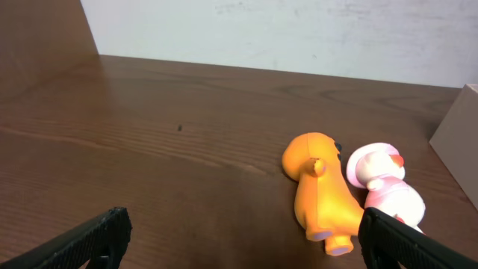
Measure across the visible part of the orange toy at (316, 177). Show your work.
Real span ~ 13.3 cm
Edge pixels: (301, 135), (344, 253)
Span in pixels = sqrt((344 - 301)**2 + (253 - 135)**2) = 126 px
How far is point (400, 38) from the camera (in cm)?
50.4
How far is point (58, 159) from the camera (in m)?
0.342
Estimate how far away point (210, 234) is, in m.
0.256
